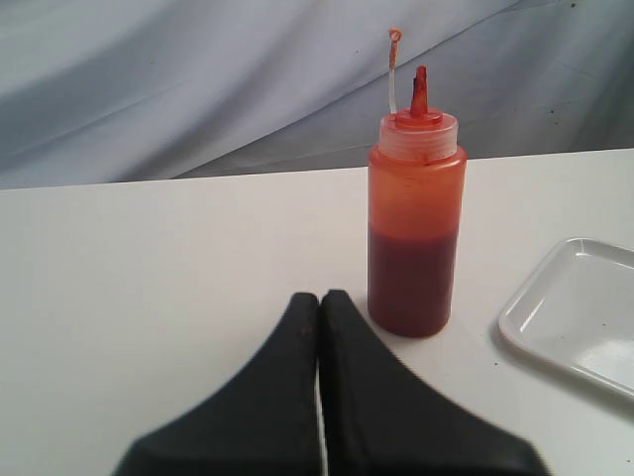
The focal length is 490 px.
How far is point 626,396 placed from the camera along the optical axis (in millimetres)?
331

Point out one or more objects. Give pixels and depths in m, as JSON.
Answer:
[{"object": "bottle", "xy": [415, 228], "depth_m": 0.346}]

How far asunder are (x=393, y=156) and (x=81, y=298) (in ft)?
1.064

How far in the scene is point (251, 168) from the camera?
1.267 metres

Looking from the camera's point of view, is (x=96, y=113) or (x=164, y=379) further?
(x=96, y=113)

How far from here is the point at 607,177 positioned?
0.647 m

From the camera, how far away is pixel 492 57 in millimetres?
1181

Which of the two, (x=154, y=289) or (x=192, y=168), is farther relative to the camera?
(x=192, y=168)

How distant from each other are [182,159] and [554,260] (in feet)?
3.217

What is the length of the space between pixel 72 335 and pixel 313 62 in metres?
0.874

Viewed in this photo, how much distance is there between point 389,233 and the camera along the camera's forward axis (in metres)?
0.357

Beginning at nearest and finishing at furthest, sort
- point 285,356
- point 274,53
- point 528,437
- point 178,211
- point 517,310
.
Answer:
point 285,356 → point 528,437 → point 517,310 → point 178,211 → point 274,53

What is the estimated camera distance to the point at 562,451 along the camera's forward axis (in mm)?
301

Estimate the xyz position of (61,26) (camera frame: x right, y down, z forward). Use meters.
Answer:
(-0.555, -0.415, 1.078)

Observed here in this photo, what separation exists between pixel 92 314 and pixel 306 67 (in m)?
0.842

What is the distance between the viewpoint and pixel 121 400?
352 millimetres

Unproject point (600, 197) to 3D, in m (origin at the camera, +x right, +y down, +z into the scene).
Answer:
(0.345, -0.022, 0.596)

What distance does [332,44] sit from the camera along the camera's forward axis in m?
1.115
